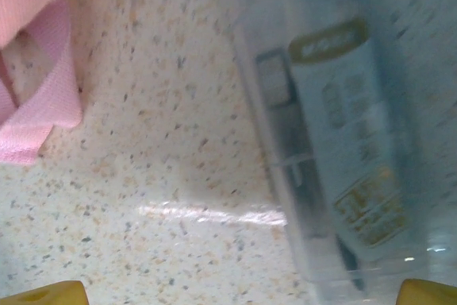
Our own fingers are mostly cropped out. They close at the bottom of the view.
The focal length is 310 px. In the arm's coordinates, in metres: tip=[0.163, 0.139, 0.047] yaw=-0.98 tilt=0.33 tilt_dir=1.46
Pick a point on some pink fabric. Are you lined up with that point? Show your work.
Pink fabric: at (14, 133)
Spot straight below the gripper: (264, 242)
Error right in the image ≈ -0.096 m
Error up in the image ≈ 0.047 m
Image right, in the arm's axes = (cos(yaw), sin(yaw)) = (cos(-0.98), sin(-0.98)) = (0.557, -0.830)
Image up, in the arm's axes = (-sin(yaw), cos(yaw)) = (0.830, 0.557)
Move = error right * image right + error up * image up = -0.096 * (0.557, -0.830) + 0.047 * (0.830, 0.557) = (-0.014, 0.106) m
Goal = tip + move = (0.163, 0.139) + (-0.014, 0.106) = (0.149, 0.245) m
Length of the move = sqrt((-0.014)^2 + 0.106^2) = 0.107 m
Lined up (within 0.02 m)? 0.107 >= 0.02, so no
